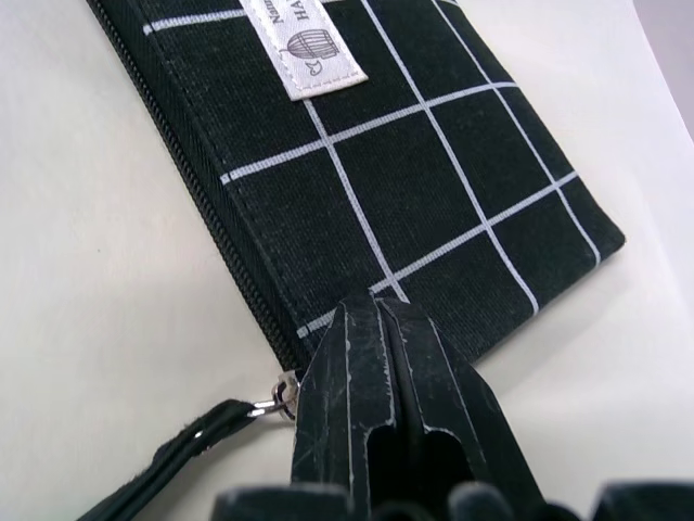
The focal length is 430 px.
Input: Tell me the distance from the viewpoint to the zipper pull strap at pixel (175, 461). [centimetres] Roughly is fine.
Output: 9 centimetres.
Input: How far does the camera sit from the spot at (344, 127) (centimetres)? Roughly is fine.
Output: 12 centimetres.
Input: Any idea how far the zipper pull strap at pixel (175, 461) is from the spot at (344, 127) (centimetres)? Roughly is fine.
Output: 9 centimetres.
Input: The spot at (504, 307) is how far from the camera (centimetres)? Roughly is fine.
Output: 13 centimetres.
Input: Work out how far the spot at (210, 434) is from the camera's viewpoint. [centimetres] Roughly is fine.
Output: 10 centimetres.
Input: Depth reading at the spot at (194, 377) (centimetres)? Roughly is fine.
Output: 10 centimetres.
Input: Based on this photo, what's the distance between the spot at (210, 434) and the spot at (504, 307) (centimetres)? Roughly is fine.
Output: 9 centimetres.
